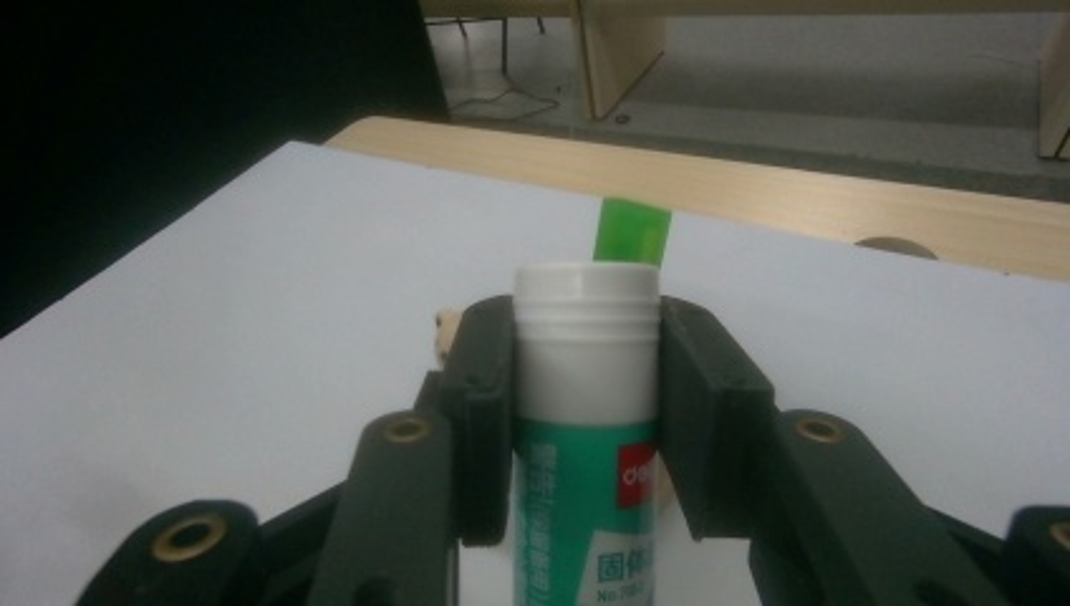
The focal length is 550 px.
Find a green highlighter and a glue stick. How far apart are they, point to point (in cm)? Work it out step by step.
Green highlighter: pixel (634, 223), depth: about 17.8 cm
Glue stick: pixel (596, 549), depth: about 7.4 cm
Difference in the image plane: about 6.4 cm
Depth difference = 17.8 - 7.4 = 10.4 cm
Total distance = sqrt(difference in the image plane^2 + depth difference^2) = sqrt(6.4^2 + 10.4^2) = 12.2 cm
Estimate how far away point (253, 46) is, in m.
1.07
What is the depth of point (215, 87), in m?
1.03
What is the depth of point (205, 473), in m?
0.29
